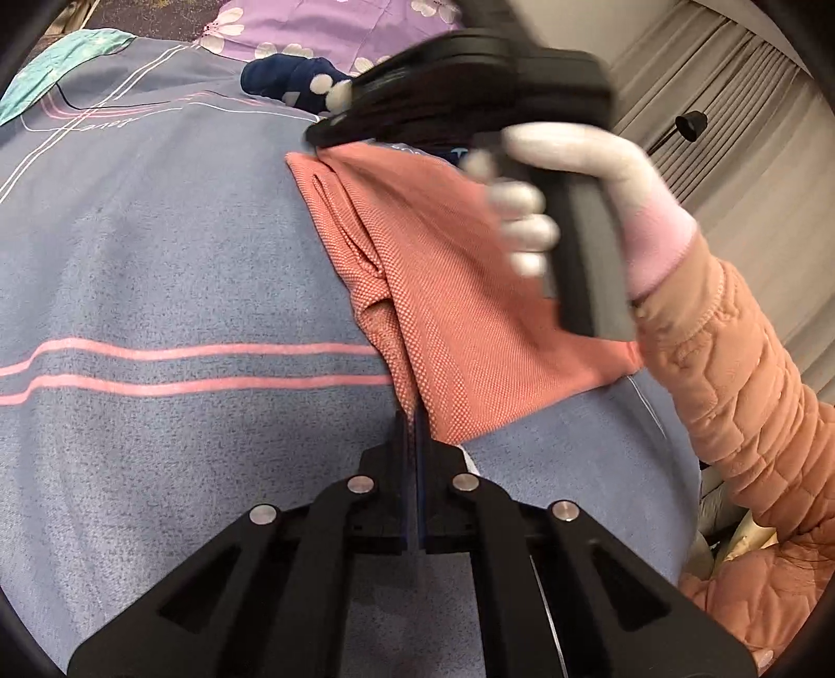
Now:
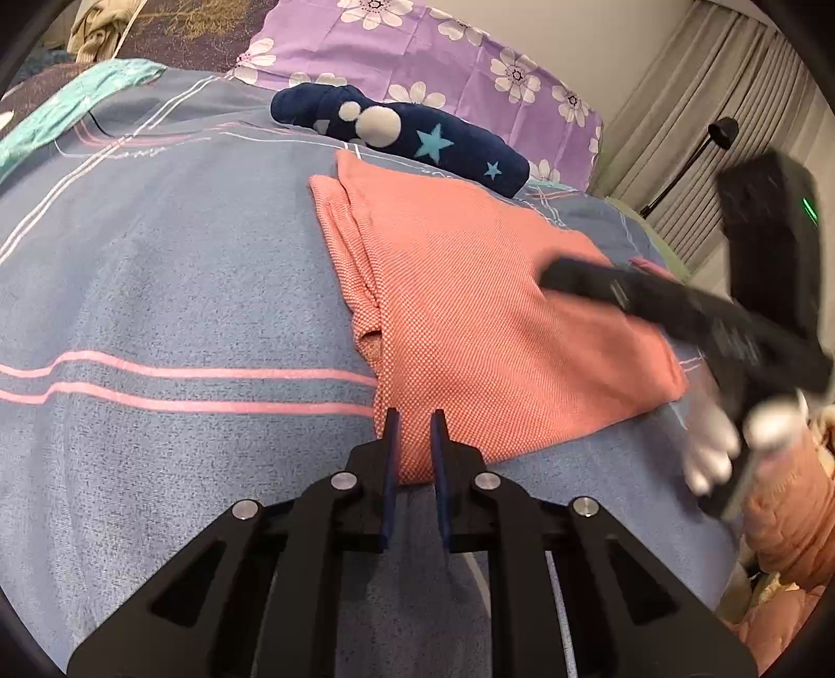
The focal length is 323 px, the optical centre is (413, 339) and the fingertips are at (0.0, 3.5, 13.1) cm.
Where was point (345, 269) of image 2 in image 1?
[336, 244]
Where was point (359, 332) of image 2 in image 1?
[362, 304]
